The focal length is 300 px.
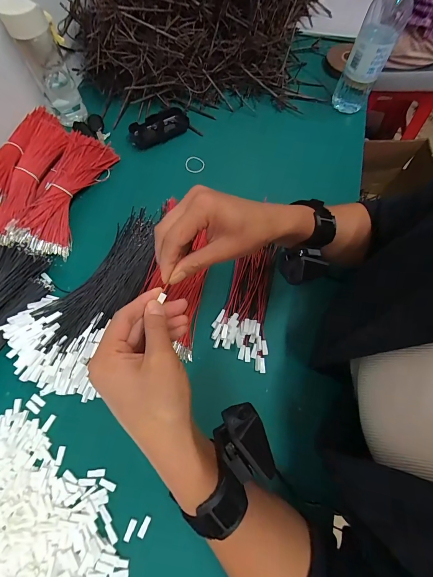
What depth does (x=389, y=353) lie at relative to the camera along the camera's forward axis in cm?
26.9

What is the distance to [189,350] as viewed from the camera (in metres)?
0.418

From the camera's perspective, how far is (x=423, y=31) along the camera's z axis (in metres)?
0.961

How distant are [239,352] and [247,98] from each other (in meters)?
0.507

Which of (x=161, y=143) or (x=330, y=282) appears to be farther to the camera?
(x=161, y=143)

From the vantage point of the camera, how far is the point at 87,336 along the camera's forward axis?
402mm

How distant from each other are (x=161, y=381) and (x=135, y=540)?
0.810ft

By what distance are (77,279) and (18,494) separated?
272 millimetres

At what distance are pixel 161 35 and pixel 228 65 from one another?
0.148 metres

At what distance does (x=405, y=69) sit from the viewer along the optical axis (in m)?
1.059

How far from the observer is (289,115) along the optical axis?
0.596m

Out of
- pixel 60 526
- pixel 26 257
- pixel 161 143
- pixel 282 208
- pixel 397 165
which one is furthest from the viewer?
pixel 397 165

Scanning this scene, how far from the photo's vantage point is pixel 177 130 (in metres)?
0.556

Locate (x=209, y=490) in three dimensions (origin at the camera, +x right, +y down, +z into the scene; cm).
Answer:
(-0.5, 14.3, 22.6)

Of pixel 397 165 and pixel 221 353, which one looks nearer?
pixel 221 353

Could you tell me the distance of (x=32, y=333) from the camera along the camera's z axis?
0.391m

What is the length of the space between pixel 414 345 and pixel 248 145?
543 mm

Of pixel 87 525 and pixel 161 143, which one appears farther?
pixel 161 143

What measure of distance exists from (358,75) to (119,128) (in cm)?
46.6

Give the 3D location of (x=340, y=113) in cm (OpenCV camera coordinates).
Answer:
(26.1, -37.0, 60.0)

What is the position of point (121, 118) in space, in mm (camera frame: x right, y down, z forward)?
(-186, -335, 562)

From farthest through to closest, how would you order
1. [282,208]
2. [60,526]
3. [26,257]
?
[26,257], [60,526], [282,208]

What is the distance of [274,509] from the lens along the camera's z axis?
0.295m
